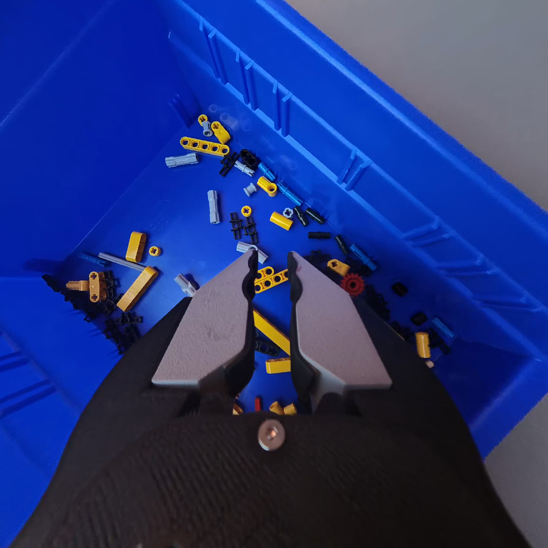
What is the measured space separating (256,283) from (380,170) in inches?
4.09

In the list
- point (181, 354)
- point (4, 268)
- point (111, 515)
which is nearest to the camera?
point (111, 515)

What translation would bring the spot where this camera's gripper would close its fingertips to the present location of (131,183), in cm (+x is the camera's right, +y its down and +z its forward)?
(-11.3, -5.7, 3.1)

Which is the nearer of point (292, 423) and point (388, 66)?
point (292, 423)

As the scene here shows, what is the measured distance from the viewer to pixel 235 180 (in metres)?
0.180

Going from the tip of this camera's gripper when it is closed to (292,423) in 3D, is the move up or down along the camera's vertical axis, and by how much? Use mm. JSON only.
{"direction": "down", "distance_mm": 49}

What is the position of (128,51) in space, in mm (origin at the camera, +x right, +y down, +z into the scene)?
(-80, -122, 126)

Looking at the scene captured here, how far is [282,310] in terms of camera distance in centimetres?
17.5

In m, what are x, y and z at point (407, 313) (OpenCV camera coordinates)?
(0.098, 0.029, 0.169)

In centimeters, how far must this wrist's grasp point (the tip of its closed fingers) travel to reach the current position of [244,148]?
8.9

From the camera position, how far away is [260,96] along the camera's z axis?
0.118 meters

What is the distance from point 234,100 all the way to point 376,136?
0.093 meters

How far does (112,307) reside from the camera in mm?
179

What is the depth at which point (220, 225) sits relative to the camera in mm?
179

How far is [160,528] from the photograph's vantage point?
0.038 meters

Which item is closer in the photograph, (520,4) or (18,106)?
(18,106)

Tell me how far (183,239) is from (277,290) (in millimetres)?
84

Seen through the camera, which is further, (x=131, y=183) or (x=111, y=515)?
(x=131, y=183)

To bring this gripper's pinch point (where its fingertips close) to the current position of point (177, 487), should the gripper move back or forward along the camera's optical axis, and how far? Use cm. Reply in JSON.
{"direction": "back", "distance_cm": 11.0}

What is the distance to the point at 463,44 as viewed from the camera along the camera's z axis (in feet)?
0.572

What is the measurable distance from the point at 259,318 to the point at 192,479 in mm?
123

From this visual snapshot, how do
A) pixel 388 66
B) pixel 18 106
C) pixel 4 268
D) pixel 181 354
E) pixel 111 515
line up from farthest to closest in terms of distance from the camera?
1. pixel 388 66
2. pixel 4 268
3. pixel 18 106
4. pixel 181 354
5. pixel 111 515

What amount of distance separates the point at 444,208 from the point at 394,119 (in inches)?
1.59

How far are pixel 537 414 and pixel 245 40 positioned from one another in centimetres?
29.0

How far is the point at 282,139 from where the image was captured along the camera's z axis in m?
0.133

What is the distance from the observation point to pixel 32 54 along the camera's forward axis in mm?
102

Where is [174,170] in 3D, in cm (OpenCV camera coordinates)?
(-7.9, -8.2, 18.2)
